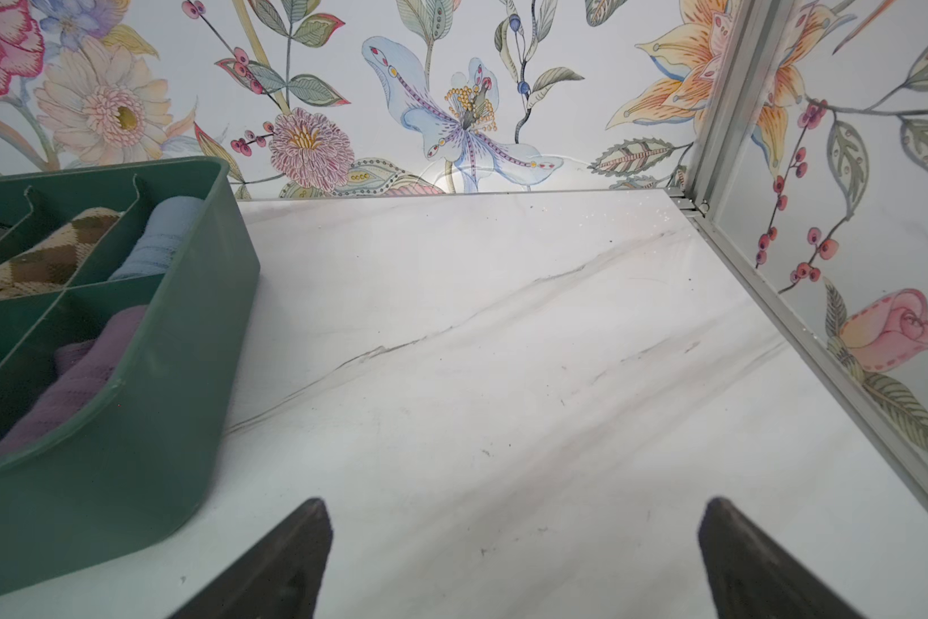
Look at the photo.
**Question:** Where is the purple fabric at pixel (81, 382) left-right relative to the gripper fingers, and how far?
a) 17 centimeters right
b) 17 centimeters left
**Answer:** b) 17 centimeters left

**Question:** How far forward, along the gripper's axis, is the green tray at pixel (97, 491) from the tips of the jaws?
a) 2 centimeters
b) 4 centimeters
**Answer:** b) 4 centimeters

**Question:** State whether the green tray appears left or right of the gripper.
a) left
b) right
**Answer:** a) left

